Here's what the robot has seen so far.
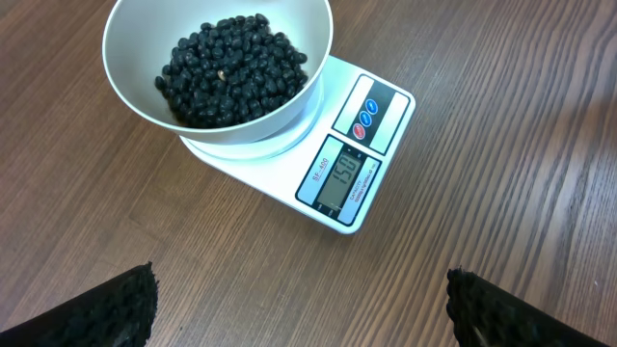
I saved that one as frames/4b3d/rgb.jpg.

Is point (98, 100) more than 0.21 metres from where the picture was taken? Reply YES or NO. YES
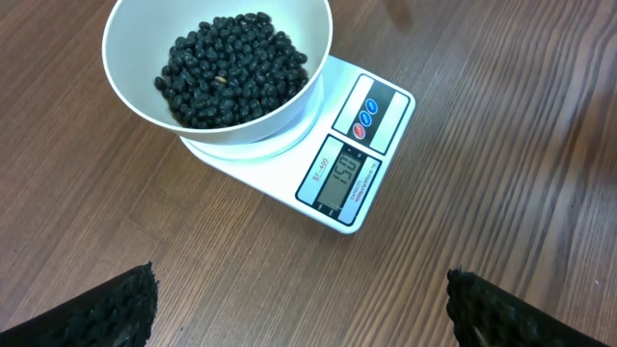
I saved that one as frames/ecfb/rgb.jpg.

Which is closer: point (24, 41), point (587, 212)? point (587, 212)
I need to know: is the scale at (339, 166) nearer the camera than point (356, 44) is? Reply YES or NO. YES
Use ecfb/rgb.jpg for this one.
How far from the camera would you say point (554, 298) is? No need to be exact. about 0.27 metres
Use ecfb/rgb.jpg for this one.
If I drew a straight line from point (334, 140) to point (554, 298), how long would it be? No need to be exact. about 0.23 metres
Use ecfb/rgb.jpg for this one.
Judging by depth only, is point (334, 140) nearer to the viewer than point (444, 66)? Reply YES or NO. YES
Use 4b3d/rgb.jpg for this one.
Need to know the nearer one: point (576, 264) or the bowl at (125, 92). the bowl at (125, 92)
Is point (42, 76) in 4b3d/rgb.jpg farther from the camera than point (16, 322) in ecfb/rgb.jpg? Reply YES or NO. YES
